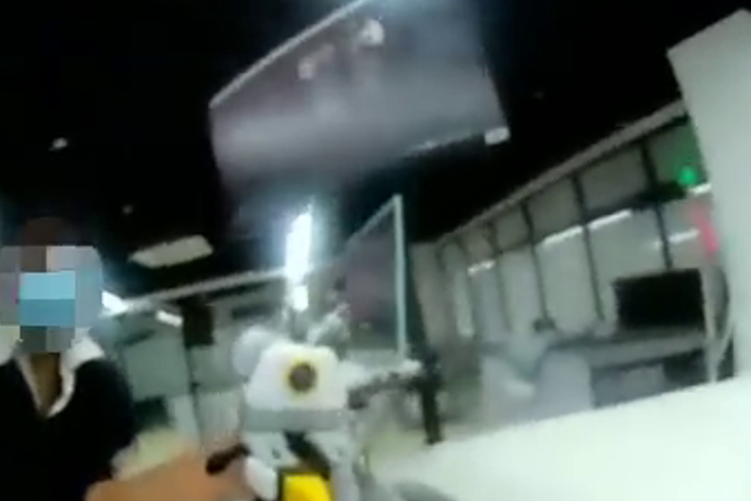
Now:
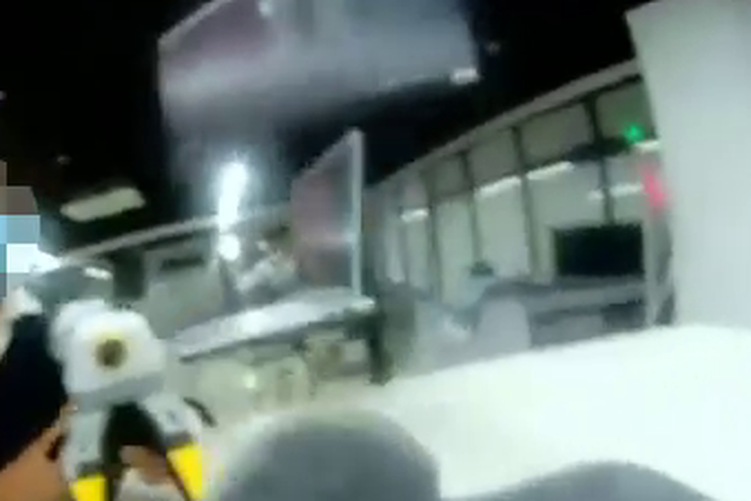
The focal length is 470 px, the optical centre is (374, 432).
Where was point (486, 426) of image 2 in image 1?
[518, 491]
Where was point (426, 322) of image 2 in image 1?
[492, 378]
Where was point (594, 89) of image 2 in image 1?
[646, 133]
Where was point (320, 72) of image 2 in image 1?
[362, 135]
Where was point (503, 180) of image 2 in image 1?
[566, 231]
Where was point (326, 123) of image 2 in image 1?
[376, 181]
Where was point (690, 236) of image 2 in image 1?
[746, 280]
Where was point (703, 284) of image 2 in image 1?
out of view
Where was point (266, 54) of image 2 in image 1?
[311, 115]
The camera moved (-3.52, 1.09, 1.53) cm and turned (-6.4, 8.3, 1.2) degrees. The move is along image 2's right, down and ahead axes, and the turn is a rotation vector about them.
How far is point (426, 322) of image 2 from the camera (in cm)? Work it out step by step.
Match in image 1: (492, 378)
Lens distortion: small
With the camera's turn undone = (492, 378) rotated by (6.4, -8.3, -1.2) degrees = (422, 324)
Disparity in x = 422 - 426 = -4 px, too small to triangulate
Estimated depth ≈ 284.8 cm
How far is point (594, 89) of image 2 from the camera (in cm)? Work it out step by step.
Match in image 1: (646, 133)
Lens distortion: too large to triangulate
Estimated depth ≈ 276.0 cm
